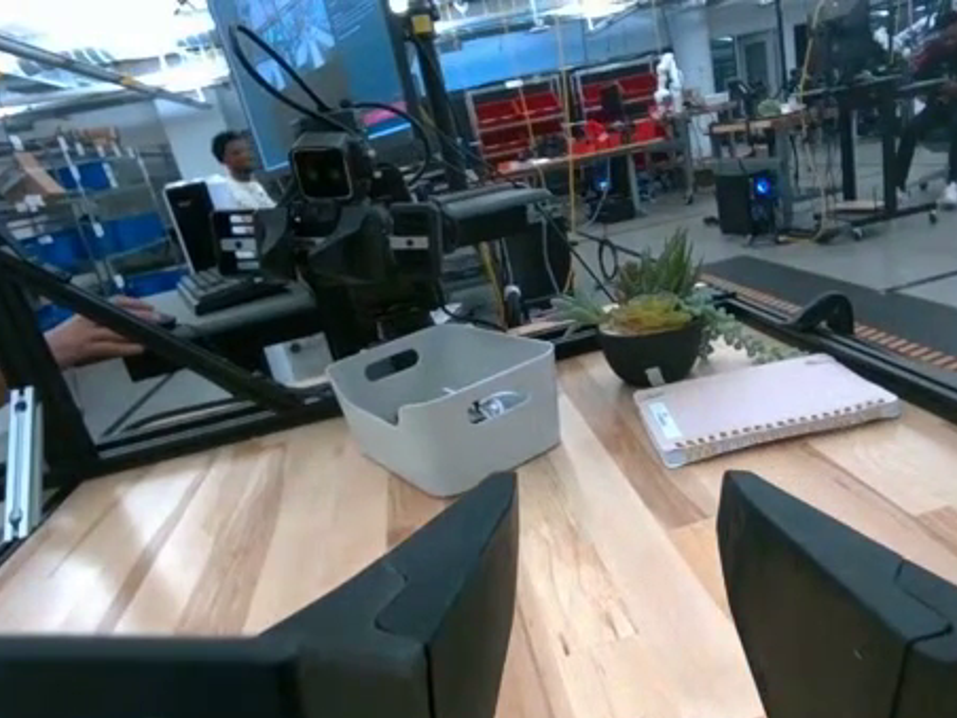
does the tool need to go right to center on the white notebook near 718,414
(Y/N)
Y
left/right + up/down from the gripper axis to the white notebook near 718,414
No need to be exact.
12 cm right, then 16 cm down
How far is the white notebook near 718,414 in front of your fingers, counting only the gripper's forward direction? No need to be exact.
~40 cm
